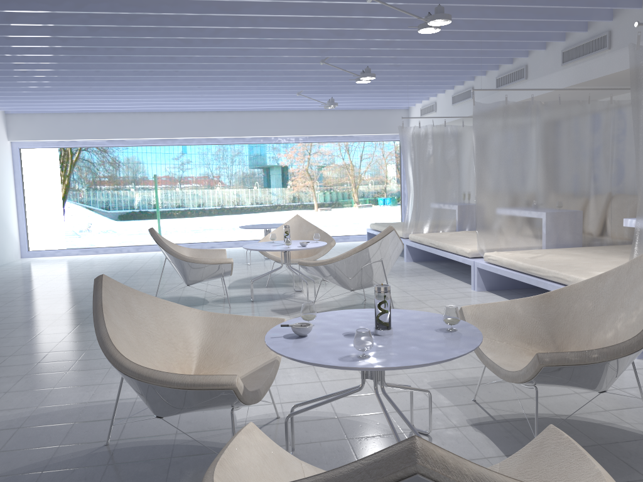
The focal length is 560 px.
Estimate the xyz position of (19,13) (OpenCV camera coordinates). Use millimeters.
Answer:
(-2398, -1809, 4425)

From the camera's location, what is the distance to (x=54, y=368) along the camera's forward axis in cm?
354

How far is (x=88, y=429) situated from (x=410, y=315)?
1593 mm

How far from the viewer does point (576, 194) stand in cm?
568

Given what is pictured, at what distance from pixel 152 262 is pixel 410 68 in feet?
15.5

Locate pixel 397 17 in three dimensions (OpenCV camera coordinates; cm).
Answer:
(62, -184, 459)

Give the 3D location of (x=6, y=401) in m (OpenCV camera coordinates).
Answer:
(-1.70, 0.87, 3.00)

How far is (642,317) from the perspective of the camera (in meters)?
2.23

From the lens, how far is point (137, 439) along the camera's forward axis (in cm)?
250

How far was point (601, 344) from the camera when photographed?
243 centimetres

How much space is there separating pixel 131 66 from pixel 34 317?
294 cm

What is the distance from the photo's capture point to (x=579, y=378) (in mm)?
2123

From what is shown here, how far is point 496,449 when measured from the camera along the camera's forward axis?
230cm

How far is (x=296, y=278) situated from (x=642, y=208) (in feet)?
13.2

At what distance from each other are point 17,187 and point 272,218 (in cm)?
483

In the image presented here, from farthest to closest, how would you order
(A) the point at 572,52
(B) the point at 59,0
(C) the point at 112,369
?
(A) the point at 572,52 → (B) the point at 59,0 → (C) the point at 112,369

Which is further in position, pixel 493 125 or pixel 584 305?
pixel 493 125

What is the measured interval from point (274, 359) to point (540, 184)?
407cm

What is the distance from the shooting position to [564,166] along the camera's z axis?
18.4ft

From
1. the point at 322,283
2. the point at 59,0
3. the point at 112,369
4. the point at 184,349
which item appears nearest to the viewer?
the point at 184,349

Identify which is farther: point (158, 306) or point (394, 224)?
point (394, 224)

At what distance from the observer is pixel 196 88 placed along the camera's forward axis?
771cm
